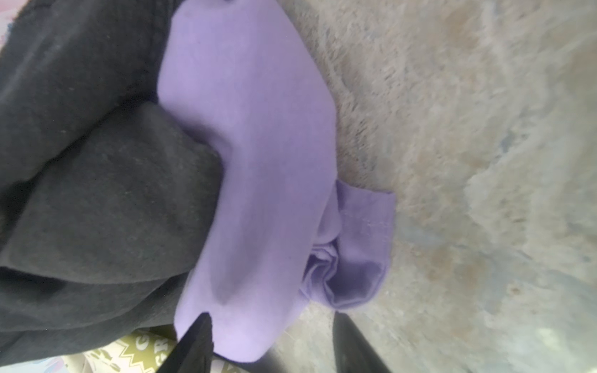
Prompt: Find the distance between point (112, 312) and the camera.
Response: Approx. 9.5 centimeters

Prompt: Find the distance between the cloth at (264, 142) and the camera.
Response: Approx. 8.1 centimeters

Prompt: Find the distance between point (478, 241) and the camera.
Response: Approx. 9.7 centimeters

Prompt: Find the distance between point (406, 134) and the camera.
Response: Approx. 10.5 centimeters

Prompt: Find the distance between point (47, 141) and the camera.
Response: Approx. 8.4 centimeters

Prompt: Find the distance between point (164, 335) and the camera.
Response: Approx. 18.0 centimeters

